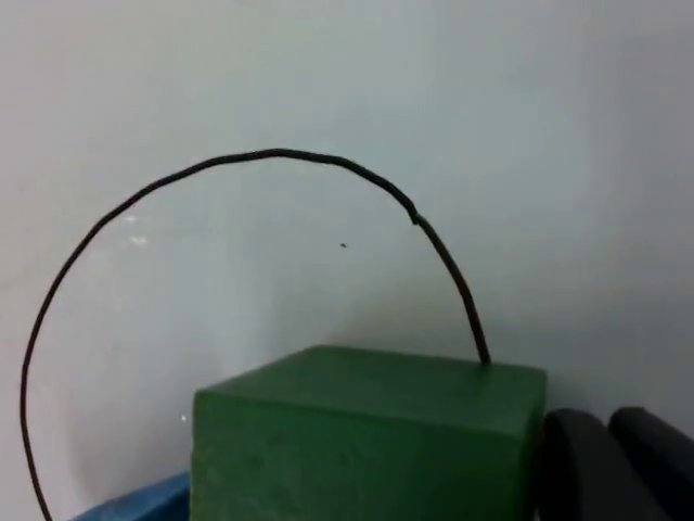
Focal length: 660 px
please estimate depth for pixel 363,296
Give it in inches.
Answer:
Its depth is about 5.9 in.
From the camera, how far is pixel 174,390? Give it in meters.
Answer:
Estimated at 0.167 m.
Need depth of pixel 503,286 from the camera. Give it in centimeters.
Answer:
13.8 cm, roughly.
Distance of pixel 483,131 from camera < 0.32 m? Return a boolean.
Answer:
True
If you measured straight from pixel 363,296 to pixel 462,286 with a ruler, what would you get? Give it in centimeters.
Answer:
About 2.2 cm.
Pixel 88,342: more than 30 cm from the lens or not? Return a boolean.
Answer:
False
